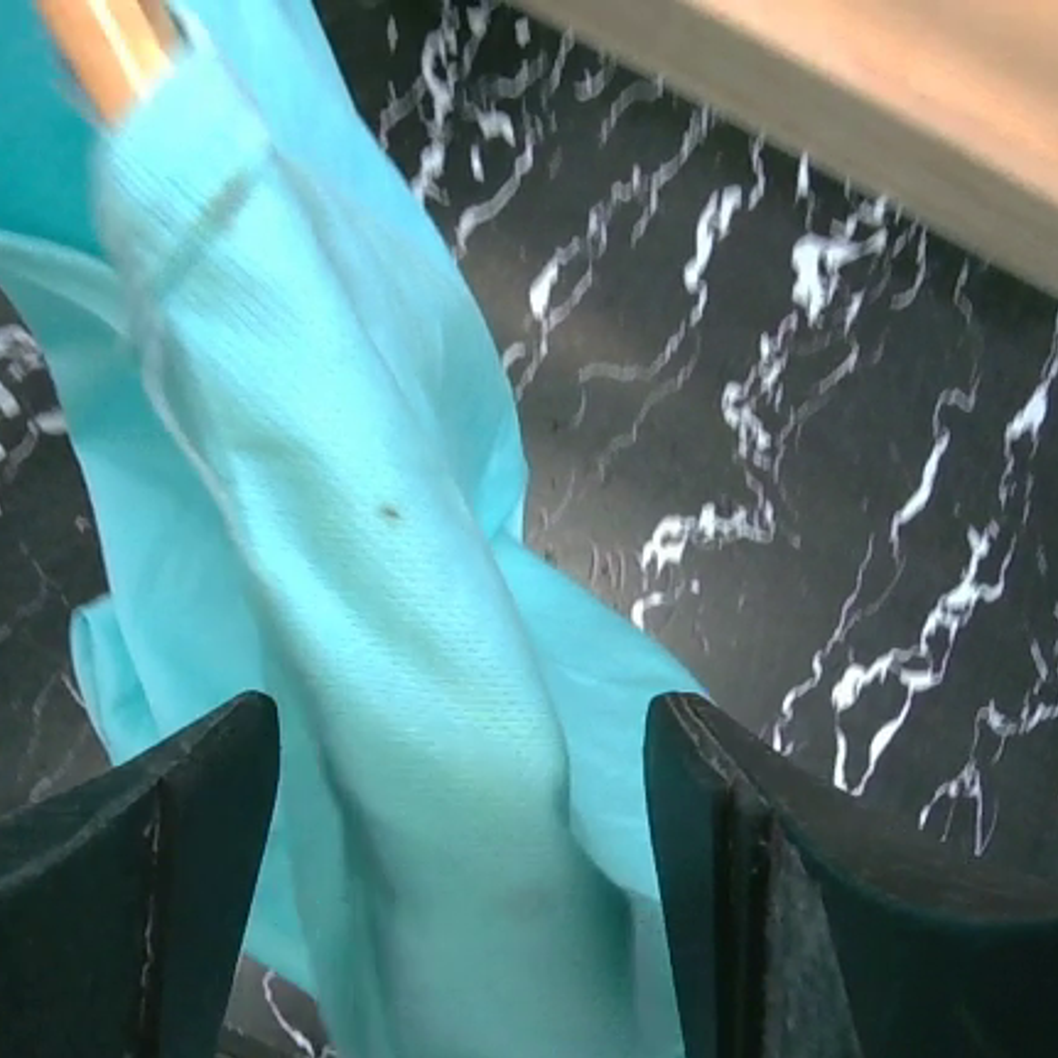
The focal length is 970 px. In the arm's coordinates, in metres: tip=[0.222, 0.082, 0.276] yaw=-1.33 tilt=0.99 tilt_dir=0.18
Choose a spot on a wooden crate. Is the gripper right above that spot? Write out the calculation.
Wooden crate: at (897, 87)
Where the gripper would land: (462, 706)
Offset right in the image ≈ 0.198 m
Offset up in the image ≈ 0.260 m
Image right, in the arm's axes = (cos(yaw), sin(yaw)) = (cos(-1.33), sin(-1.33)) = (0.238, -0.971)
Image up, in the arm's axes = (-sin(yaw), cos(yaw)) = (0.971, 0.238)
Move = offset right × image right + offset up × image up = 0.198 × (0.238, -0.971) + 0.260 × (0.971, 0.238) = (0.300, -0.130) m
New position = tip + move = (0.222, 0.082) + (0.300, -0.130) = (0.522, -0.048) m
Length of the move = √(0.300² + (-0.130)²) = 0.327 m
Lined up (within 0.02 m)? 0.327 ≥ 0.02, so no
